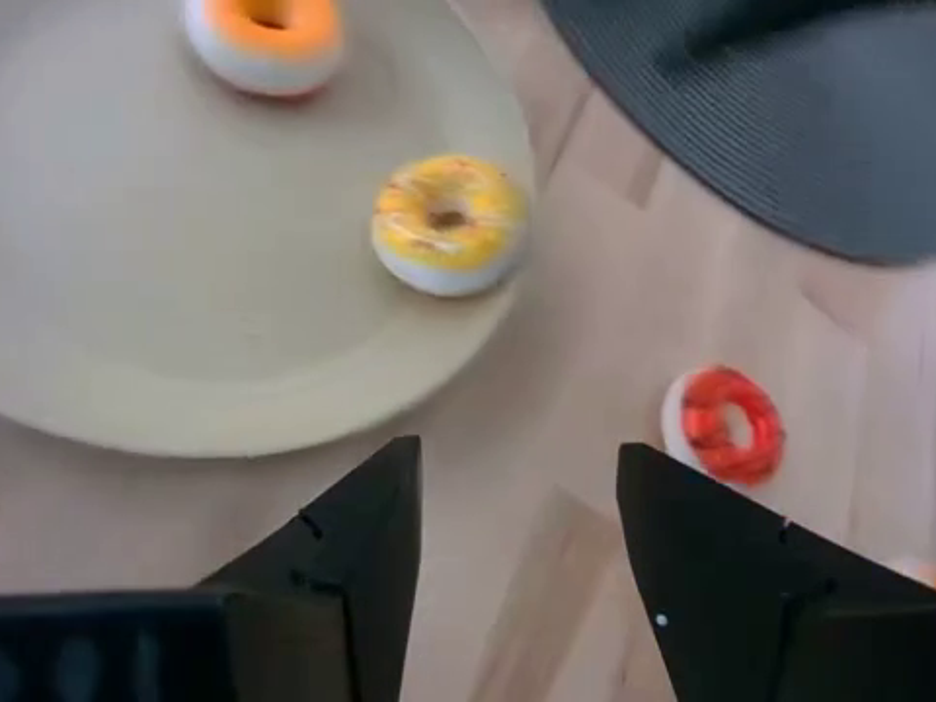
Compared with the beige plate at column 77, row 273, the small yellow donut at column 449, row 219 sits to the right in the photo.
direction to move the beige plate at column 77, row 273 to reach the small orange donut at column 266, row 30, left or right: right
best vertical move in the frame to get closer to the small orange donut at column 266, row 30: up
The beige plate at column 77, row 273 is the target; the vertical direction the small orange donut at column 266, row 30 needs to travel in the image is down.
